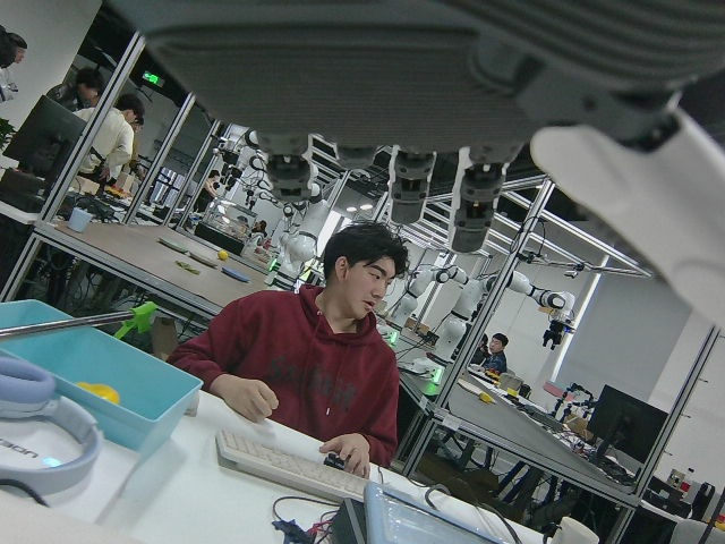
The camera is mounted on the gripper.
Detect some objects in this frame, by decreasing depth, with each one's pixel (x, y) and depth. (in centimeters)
white paper cup: [79, 219], 217.3 cm
white keyboard: [287, 469], 91.0 cm
light blue plastic bin: [155, 393], 85.8 cm
yellow object: [102, 390], 75.8 cm
purple headphones: [26, 389], 58.3 cm

